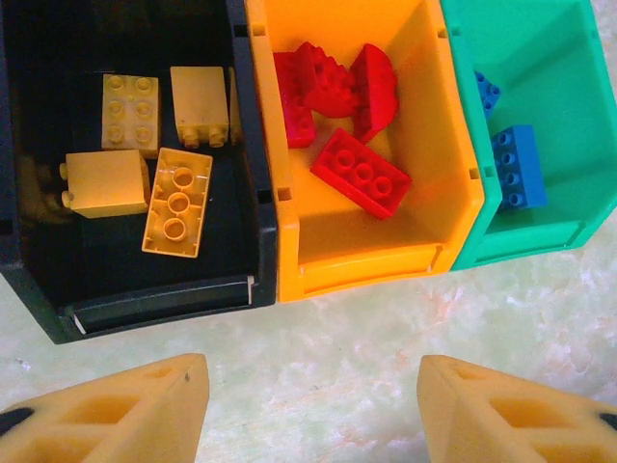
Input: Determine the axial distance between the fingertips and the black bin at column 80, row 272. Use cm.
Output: 11 cm
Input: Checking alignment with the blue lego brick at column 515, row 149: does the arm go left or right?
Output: right
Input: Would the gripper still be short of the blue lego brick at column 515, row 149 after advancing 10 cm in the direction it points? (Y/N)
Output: Y
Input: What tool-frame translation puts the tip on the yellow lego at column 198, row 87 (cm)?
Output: 7 cm left, 4 cm up, 18 cm forward
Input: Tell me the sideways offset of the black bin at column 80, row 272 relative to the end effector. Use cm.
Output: 14 cm left
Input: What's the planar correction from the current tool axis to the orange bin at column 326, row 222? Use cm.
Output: 1 cm right, 5 cm down
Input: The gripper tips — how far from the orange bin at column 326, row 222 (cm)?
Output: 18 cm
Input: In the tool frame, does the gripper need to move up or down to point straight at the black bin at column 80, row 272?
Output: down
